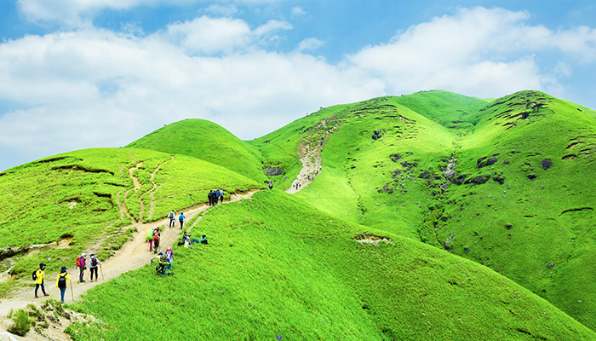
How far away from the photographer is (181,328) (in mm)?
23000

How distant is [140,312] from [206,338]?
19.1 feet

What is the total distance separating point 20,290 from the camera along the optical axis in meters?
26.0

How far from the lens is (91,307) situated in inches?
847

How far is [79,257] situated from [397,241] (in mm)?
49989

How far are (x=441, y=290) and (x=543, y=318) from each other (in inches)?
589

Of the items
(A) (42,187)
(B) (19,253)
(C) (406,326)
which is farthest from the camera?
(A) (42,187)

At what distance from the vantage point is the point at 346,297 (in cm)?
4284

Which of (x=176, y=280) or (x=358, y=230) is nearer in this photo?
(x=176, y=280)

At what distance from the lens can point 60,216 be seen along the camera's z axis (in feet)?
139

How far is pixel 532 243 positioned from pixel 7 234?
10558 centimetres

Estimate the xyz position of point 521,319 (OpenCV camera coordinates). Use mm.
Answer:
(33718, 22414, 42219)

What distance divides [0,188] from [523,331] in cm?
9133

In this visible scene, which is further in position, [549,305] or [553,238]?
[553,238]

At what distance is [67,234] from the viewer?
120ft

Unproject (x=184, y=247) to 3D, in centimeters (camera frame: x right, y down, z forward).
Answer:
(-1400, 949, 3447)

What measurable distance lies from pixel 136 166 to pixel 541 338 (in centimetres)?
8340

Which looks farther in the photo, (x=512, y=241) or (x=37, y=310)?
(x=512, y=241)

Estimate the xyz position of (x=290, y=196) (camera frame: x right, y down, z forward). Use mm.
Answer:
(-1775, 6368, 68625)

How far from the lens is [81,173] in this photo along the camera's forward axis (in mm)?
58406

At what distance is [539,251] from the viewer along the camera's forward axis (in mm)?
69562

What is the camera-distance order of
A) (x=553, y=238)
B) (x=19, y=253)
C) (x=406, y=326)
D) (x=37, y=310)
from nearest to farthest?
(x=37, y=310)
(x=19, y=253)
(x=406, y=326)
(x=553, y=238)

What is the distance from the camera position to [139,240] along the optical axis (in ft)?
125
